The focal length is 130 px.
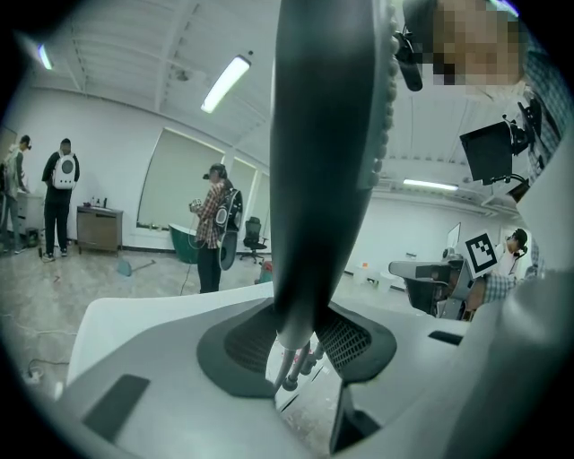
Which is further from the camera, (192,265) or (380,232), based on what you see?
(380,232)

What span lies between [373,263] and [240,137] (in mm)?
4889

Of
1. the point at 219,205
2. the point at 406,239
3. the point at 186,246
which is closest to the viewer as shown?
the point at 219,205

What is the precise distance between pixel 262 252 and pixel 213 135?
3428 mm

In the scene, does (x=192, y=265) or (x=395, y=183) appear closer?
(x=192, y=265)

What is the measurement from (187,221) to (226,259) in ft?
6.528

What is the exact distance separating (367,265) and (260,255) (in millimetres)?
3074

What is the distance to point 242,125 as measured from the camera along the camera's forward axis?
89.71 inches

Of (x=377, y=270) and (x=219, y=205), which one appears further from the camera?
(x=377, y=270)

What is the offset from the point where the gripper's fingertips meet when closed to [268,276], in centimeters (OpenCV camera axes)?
(-33.8, 69.2, 190.0)

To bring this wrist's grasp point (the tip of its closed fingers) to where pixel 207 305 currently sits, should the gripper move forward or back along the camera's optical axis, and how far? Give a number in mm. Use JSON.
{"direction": "forward", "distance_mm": 593}

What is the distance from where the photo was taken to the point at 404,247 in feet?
10.167

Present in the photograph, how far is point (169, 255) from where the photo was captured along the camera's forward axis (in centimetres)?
220.2

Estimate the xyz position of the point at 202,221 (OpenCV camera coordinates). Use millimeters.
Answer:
(-929, -70, 1287)

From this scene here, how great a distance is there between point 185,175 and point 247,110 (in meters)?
1.842

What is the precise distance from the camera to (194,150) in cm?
236.5

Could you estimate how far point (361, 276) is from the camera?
3.246 metres

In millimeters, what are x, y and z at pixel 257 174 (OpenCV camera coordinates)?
(-927, -1569, 3699)

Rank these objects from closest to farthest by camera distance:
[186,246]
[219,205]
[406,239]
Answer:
[219,205] → [186,246] → [406,239]

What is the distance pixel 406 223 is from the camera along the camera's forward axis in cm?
313.6

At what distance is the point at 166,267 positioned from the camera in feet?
5.792

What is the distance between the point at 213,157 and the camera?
8.998 feet

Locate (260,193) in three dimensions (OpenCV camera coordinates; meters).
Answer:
(-0.879, -1.059, 3.921)

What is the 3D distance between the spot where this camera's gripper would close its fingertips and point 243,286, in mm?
2235

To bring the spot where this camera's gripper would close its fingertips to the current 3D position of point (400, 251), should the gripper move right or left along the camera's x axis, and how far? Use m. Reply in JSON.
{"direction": "right", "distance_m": 3.095}

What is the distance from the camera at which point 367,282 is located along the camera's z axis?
3.433m

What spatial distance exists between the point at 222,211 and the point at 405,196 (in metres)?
4.157
